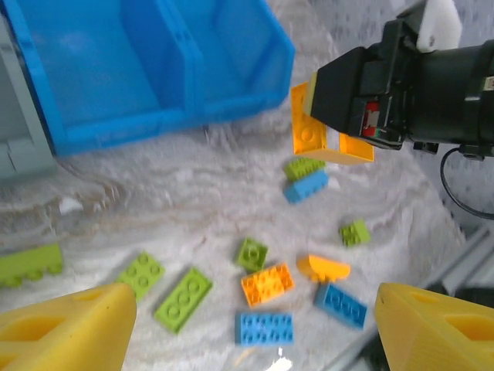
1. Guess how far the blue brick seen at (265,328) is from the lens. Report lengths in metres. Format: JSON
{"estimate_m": 0.331}
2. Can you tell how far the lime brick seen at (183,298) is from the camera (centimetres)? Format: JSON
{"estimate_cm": 32.1}
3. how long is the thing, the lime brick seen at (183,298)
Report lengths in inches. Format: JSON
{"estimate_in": 2.5}
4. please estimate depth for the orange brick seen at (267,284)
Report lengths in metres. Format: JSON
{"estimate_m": 0.353}
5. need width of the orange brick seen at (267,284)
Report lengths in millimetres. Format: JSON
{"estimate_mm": 35}
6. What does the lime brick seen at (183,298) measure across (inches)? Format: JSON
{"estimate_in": 1.2}
